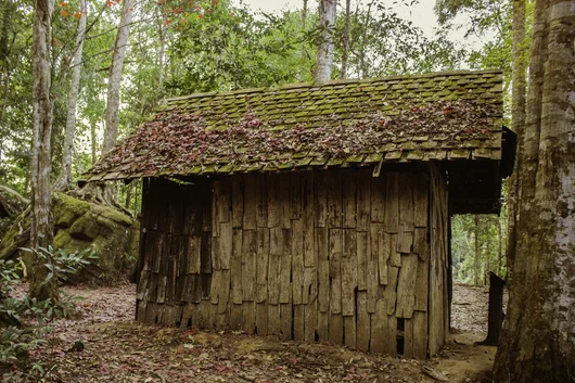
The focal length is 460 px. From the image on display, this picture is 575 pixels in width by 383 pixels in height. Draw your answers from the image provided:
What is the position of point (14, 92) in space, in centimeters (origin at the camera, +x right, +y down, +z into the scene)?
(-1031, -373, 1720)

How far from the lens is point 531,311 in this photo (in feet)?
16.5

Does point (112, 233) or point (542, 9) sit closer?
point (542, 9)

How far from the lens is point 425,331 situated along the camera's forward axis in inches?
261

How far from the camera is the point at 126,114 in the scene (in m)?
21.1

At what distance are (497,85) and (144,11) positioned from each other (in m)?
15.9

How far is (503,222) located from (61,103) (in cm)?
2185

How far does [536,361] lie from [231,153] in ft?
17.0

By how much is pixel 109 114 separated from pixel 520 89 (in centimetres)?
1179

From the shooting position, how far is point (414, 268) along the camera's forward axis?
6797 mm

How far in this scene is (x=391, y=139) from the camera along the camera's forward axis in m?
6.89

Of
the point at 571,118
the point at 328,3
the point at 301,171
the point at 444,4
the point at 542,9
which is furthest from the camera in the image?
the point at 444,4

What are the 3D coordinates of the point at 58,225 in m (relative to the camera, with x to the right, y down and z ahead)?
(-6.51, 0.95, 12.87)

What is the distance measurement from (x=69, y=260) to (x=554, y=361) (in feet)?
16.6

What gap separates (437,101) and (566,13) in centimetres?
286

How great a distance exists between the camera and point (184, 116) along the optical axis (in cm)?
947

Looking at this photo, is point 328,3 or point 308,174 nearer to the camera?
point 308,174

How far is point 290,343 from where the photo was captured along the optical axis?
7.14 metres

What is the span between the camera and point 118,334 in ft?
24.7

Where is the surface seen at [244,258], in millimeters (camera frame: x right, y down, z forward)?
(-729, 1143, 7761)

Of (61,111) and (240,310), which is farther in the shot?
(61,111)

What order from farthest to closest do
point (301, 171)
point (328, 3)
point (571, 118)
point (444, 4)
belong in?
point (444, 4) > point (328, 3) > point (301, 171) > point (571, 118)

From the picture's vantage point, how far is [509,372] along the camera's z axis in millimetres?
5058
